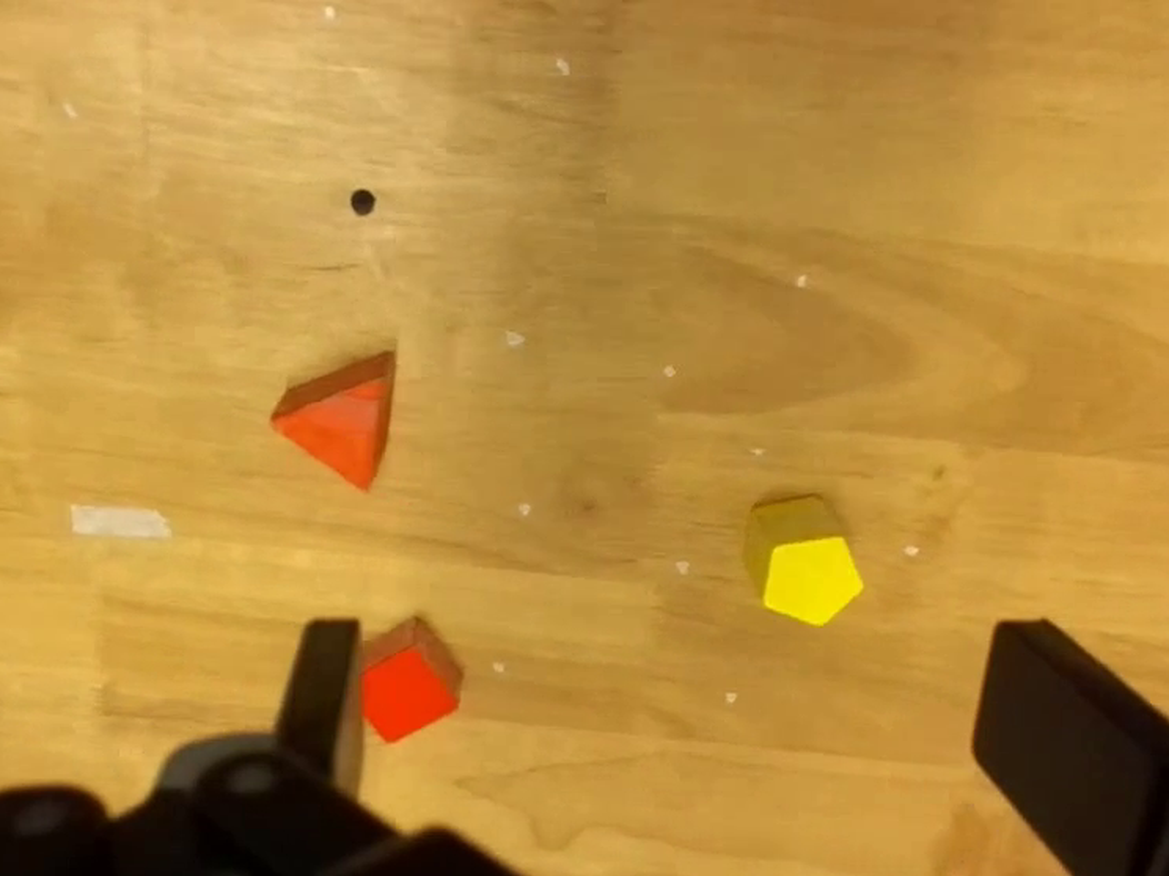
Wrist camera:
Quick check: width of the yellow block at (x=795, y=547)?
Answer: 40 millimeters
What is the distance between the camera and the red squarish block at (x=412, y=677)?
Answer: 511 millimeters
